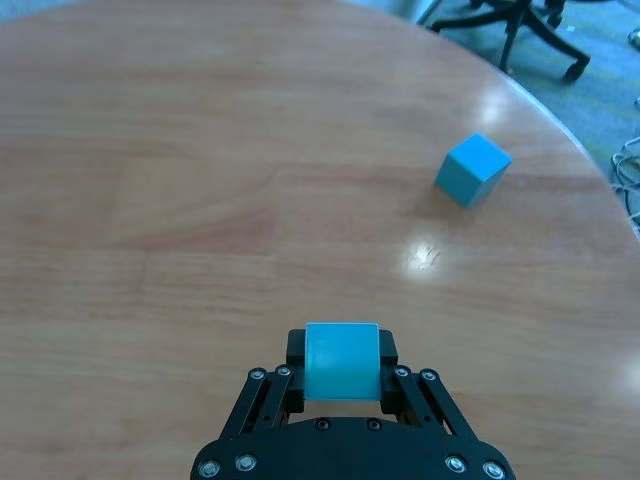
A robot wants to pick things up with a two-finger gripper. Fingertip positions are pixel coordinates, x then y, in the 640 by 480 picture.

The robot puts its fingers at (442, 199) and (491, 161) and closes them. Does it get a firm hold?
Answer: Yes

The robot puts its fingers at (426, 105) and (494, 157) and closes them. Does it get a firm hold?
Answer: No

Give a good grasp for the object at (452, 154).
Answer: [[434, 148], [509, 208]]

